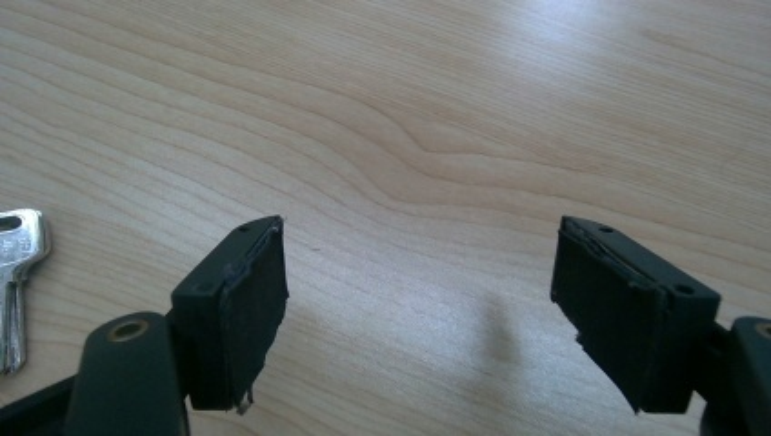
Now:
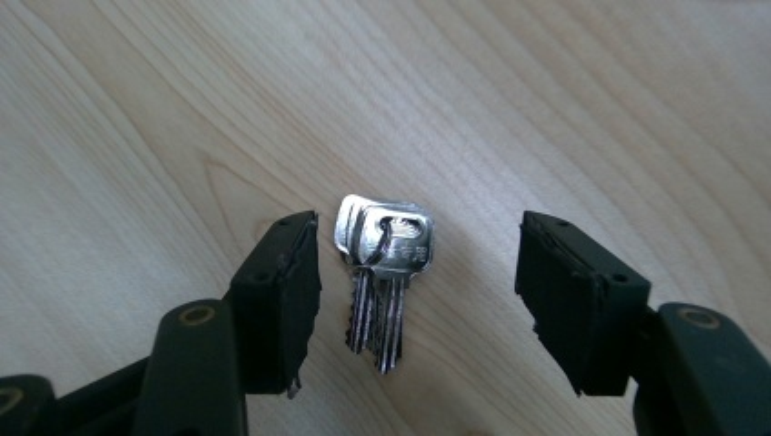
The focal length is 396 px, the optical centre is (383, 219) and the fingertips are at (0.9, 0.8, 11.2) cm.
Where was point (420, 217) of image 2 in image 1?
[23, 212]
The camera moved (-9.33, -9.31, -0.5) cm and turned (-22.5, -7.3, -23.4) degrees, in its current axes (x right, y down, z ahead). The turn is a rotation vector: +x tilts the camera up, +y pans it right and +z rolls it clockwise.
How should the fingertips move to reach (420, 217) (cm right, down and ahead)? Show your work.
In image 1: (23, 212)
Lens distortion: small
Corrected for the turn = (23, 212) rotated by (22.5, 7.3, 23.4) degrees = (123, -87)
Disparity in y = -87 − 217 = -304 px
Pixels from centre = -87 − 219 = -306 px
Depth = (focal length × move down − pixels from centre × move ahead) ÷ disparity = (396 × (-9.31) − (-306) × (-0.5)) ÷ (-304) = (-3686.76 − 153) ÷ (-304) = -3839.76 ÷ (-304) = 12.6 cm
Right of the camera = (x − centre x) × depth ÷ focal length = (420 − 383) × 12.6 ÷ 396 = 1.2 cm
Down from the camera = (y − centre y) × depth ÷ focal length = (217 − 219) × 12.6 ÷ 396 = -0.1 cm
From the fingertips = (right, down, depth) − fingertips = (1.2, -0.1, 12.6) − (0.9, 0.8, 11.2) = (0.3, -0.9, 1.4) cm
Would closing now pinch that exact spot? no
